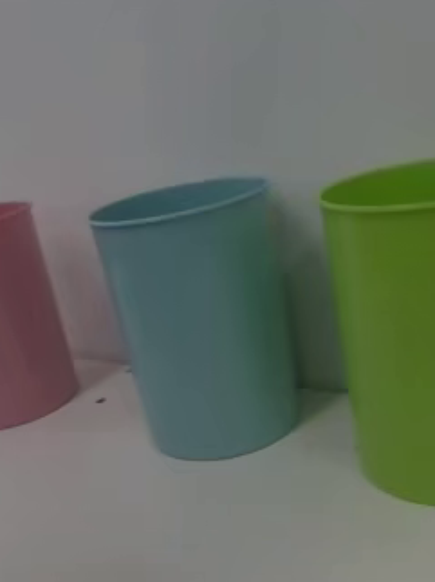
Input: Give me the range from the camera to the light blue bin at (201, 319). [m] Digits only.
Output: 0.564
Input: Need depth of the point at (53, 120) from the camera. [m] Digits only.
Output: 0.775
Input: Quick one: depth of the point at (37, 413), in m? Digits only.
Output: 0.772
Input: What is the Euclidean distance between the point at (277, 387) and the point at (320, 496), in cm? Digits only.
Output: 11.8
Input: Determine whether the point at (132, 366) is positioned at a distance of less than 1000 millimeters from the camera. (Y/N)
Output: Y
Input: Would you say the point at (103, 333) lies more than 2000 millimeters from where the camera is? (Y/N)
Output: N
